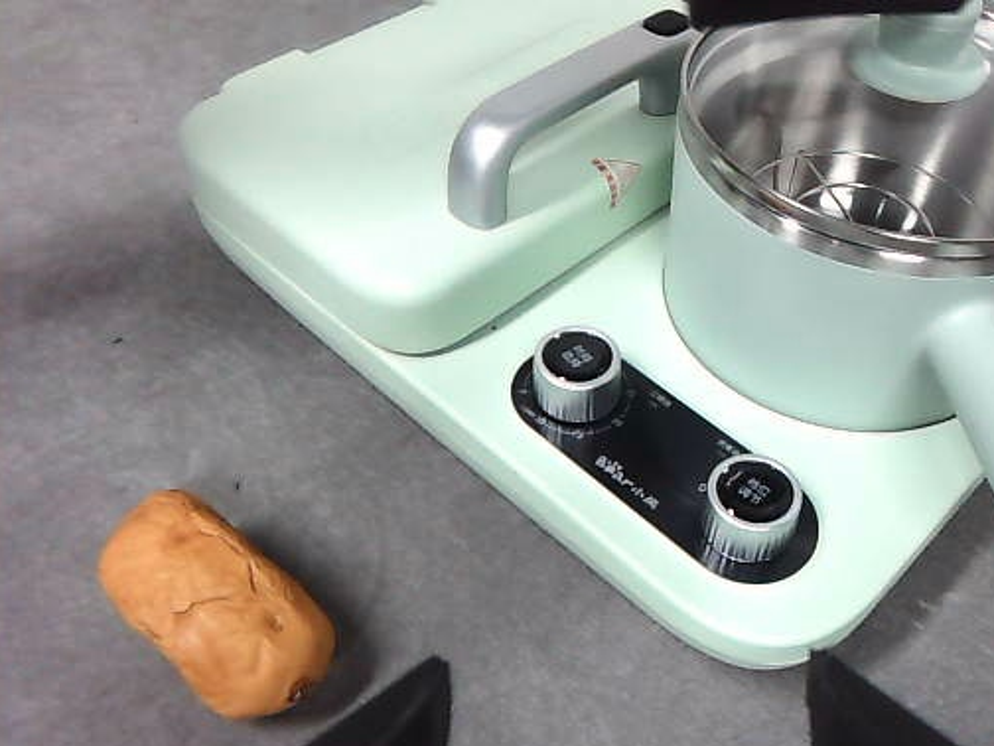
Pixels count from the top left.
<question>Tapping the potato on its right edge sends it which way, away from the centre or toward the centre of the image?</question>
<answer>Away from the centre</answer>
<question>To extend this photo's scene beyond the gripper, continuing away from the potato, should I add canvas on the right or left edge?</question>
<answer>Right</answer>
